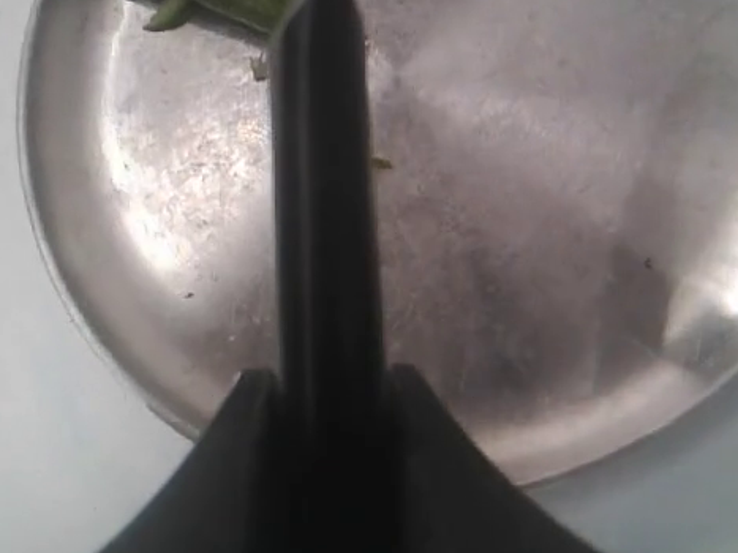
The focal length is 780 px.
Going straight from the knife @ column 324, row 231 to the spot at column 10, row 400 covers twenty-two centimetres.
The distance from the camera to the spot at column 81, row 525 exceeds that to the spot at column 296, row 438 by sixteen centimetres.
From the viewpoint of this photo, the spot at column 97, row 18 is twenty-eight centimetres away.
Relative to the knife @ column 324, row 231, the spot at column 10, row 400 is further back by seventeen centimetres.
The camera depth at the spot at column 560, row 220 is twenty-four centimetres.
The 3D distance between the spot at column 560, row 220 and the spot at column 296, row 438 comes to fifteen centimetres.
As far as I can tell, the spot at column 680, row 43 is twenty-four centimetres from the camera.
